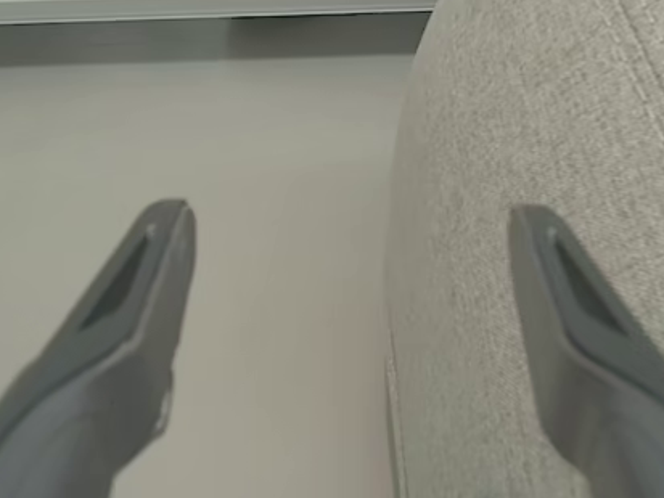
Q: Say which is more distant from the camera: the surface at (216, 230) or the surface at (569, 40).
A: the surface at (216, 230)
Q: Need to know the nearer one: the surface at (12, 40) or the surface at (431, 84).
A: the surface at (431, 84)
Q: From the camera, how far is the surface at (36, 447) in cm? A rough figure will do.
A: about 7 centimetres
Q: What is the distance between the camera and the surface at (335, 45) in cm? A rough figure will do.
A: about 65 centimetres
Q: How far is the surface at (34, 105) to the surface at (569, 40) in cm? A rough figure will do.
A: about 52 centimetres
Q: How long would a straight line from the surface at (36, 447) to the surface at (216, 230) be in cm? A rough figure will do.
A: about 47 centimetres
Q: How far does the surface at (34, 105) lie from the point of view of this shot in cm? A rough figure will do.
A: about 62 centimetres
